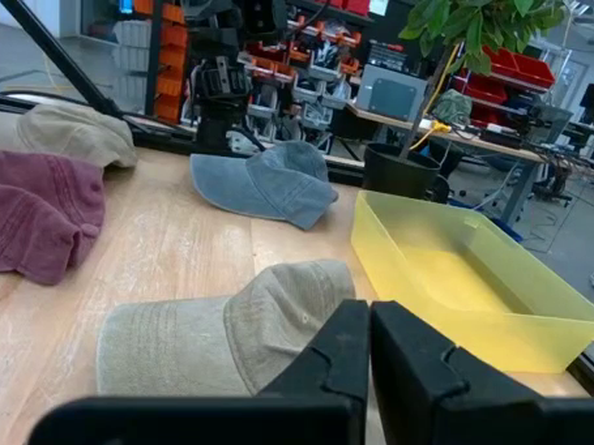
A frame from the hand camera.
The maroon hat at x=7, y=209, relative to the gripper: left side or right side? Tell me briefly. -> Going by the photo, left.
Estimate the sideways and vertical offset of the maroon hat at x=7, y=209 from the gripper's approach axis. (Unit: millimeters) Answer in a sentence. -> You'd move 263 mm left and 38 mm down.
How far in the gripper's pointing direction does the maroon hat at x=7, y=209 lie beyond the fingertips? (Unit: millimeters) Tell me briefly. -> 220 mm forward.
